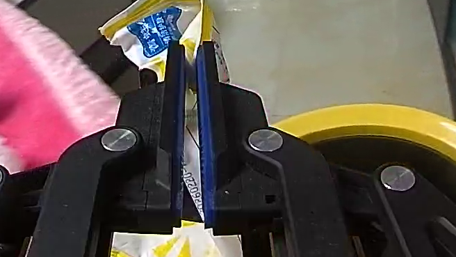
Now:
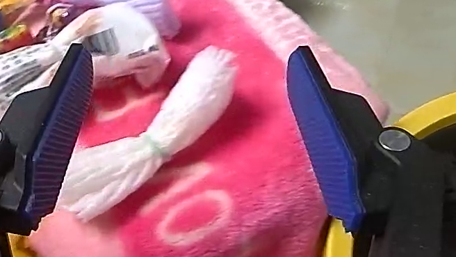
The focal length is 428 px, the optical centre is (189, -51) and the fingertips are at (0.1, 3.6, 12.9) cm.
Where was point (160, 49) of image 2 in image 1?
out of view
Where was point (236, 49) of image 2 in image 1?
[39, 122]
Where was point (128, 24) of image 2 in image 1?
out of view
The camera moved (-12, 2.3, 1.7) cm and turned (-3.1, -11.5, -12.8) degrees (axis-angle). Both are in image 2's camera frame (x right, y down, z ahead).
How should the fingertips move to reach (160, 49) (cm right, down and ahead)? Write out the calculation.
Match in image 1: out of view, so can't triangulate
Depth ≈ 28.8 cm
Right of the camera ≈ -2.0 cm
Down from the camera ≈ 6.9 cm
Offset = (right, down, depth) − fingertips = (-2.0, 6.9, 28.8) − (0.1, 3.6, 12.9) = (-2.1, 3.3, 15.9) cm
Between the fingers? no
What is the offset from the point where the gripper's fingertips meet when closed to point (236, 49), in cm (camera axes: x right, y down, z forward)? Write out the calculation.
Match in image 1: (39, 122)
Lens distortion: too large to triangulate
Depth ≈ 32.9 cm
Right of the camera = (x − centre x) × depth ÷ focal length = (236 − 189) × 32.9 ÷ 428 = 3.6 cm
Down from the camera = (y − centre y) × depth ÷ focal length = (49 − (-51)) × 32.9 ÷ 428 = 7.7 cm
Offset = (right, down, depth) − fingertips = (3.6, 7.7, 32.9) − (0.1, 3.6, 12.9) = (3.5, 4.1, 20.0) cm
Between the fingers? no
